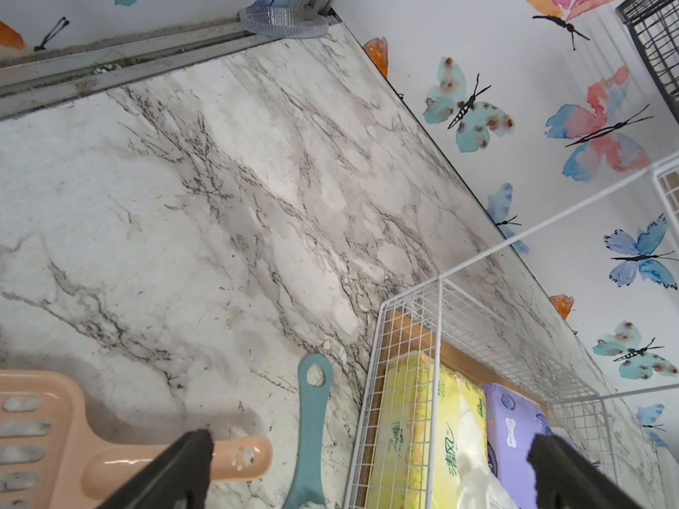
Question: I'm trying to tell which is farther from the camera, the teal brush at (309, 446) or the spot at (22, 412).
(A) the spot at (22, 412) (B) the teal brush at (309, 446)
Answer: (B)

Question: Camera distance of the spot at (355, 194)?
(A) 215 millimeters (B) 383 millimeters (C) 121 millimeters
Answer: (B)

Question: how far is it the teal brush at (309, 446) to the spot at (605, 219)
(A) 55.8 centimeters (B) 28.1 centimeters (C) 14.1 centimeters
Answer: (A)

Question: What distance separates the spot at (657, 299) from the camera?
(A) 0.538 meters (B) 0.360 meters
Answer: (A)

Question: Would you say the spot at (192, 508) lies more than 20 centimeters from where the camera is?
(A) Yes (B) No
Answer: (B)

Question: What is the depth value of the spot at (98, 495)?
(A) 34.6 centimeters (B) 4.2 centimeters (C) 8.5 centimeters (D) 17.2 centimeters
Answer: (D)

